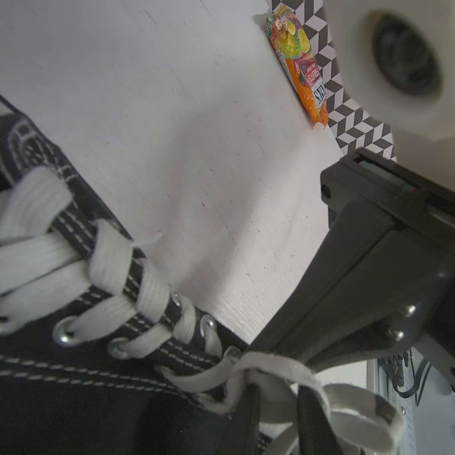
Is the gripper going to be short of the colourful candy bag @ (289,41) even after moving 60 centimeters in the direction it points? (yes/no)
No

Which way should you move, and how far in each direction, so you point directly at the colourful candy bag (centimeters)? Tell me briefly.
It needs 3.7 centimeters to the right and 15.8 centimeters up.

